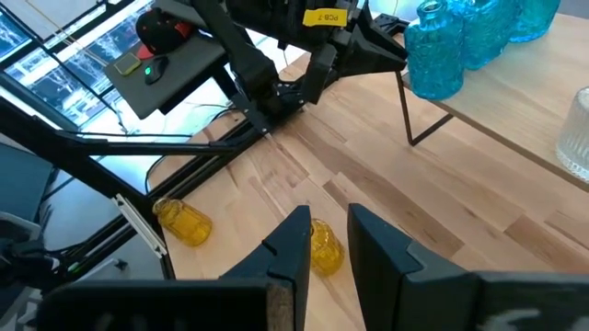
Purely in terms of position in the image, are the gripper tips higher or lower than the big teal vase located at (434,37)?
lower

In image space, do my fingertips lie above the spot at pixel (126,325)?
yes

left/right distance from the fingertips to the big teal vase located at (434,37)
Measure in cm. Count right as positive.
+13.3

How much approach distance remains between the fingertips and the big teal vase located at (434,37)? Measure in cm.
24.9

